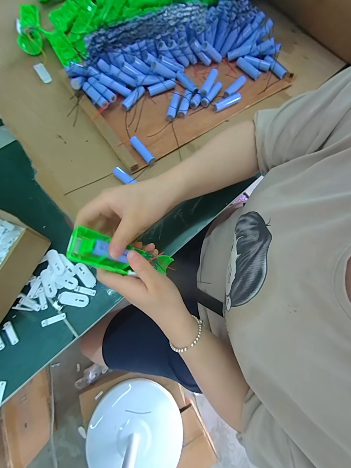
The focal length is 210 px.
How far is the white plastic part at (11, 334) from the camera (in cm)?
32.9
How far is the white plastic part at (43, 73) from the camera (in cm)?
47.9
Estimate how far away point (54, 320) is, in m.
0.34
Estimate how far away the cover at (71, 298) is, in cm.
35.1
